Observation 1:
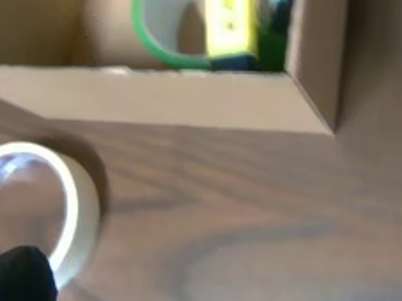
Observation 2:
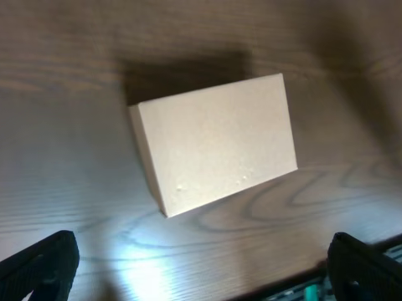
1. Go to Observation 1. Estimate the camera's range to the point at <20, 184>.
39.8 centimetres
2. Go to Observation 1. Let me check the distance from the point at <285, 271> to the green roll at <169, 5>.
17.7 centimetres
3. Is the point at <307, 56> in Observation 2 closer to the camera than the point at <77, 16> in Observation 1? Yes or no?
No
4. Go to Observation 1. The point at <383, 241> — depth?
30.5 centimetres
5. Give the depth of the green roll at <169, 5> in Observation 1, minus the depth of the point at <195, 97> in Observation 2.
5.4 centimetres
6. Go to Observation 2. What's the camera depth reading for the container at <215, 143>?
32.9 centimetres
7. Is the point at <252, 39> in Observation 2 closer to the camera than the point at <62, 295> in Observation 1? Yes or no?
No
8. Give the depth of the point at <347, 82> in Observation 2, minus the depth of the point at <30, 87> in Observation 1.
23.4 centimetres
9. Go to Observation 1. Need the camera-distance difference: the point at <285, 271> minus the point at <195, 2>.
-6.0 centimetres
